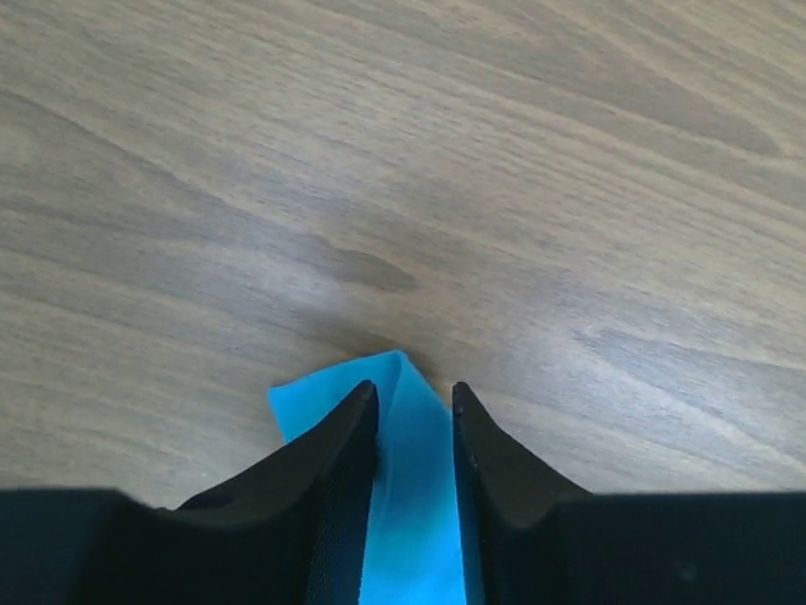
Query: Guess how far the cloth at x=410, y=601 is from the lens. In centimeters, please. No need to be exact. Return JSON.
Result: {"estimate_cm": 17}
